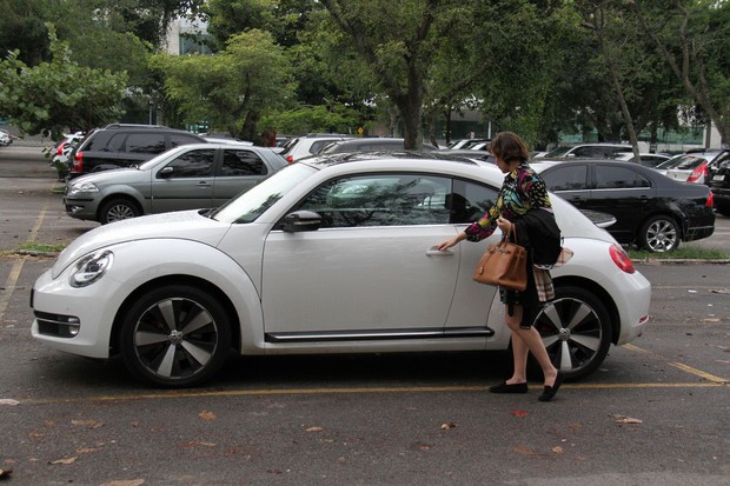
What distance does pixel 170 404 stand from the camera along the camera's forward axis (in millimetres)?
5535

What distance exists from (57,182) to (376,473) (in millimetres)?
24177

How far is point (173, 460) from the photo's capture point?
4.61 m

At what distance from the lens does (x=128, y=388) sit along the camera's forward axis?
5836 millimetres

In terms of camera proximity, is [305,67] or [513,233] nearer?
[513,233]

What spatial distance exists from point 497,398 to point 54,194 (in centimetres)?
1917

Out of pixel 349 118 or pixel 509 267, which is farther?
pixel 349 118

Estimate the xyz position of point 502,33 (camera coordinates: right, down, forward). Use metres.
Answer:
(2.44, -3.72, 15.10)

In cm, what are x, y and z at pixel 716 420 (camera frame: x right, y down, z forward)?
(230, 116, 556)

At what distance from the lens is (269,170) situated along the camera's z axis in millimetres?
15258

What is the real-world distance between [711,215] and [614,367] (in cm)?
860

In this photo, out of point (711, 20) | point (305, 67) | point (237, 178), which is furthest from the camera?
point (305, 67)

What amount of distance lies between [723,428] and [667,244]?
30.1ft

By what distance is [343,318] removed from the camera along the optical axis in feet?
19.3

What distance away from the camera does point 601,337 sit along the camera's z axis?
20.3 ft

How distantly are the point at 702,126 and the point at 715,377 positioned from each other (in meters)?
44.9

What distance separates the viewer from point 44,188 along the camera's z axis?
24.2 meters

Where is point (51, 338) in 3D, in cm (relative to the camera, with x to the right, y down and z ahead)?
(-211, 64, 571)

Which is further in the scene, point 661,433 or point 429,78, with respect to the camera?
point 429,78

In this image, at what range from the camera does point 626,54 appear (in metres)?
26.5

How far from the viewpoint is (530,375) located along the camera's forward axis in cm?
635

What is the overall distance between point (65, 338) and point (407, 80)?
12.1 meters

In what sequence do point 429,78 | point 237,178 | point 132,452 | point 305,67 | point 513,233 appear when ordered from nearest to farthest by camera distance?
point 132,452 → point 513,233 → point 237,178 → point 429,78 → point 305,67
